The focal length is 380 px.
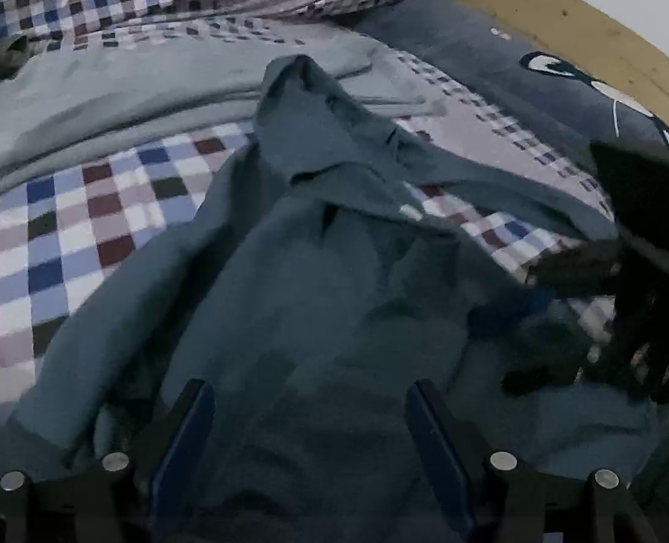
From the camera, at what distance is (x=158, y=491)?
0.197 ft

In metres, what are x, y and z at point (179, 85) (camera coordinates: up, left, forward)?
(0.187, 0.150, 0.318)

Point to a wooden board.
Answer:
(620,50)

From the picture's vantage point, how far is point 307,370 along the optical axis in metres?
0.164

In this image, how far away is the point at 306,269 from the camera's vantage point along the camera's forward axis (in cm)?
21.2

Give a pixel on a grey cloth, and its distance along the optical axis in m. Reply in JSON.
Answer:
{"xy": [100, 105], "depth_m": 0.254}

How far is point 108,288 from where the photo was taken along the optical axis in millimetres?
136

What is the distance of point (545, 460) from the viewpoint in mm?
171

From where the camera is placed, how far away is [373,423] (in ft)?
0.494

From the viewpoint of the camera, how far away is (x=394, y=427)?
15.2 centimetres

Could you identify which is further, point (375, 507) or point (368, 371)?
point (368, 371)

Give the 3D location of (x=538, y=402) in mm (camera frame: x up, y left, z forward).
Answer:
(-80, -131, 203)

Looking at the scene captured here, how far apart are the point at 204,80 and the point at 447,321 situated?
337 mm

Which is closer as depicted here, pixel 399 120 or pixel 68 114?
pixel 68 114

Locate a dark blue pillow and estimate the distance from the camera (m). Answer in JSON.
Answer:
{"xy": [528, 74], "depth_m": 0.634}

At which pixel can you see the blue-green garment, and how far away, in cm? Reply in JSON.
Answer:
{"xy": [314, 295], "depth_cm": 20.0}

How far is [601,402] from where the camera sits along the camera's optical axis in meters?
0.216

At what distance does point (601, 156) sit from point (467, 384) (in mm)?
160

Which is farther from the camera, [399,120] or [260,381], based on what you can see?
[399,120]

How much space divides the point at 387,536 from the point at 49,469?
130mm

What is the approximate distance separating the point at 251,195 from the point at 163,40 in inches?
16.46
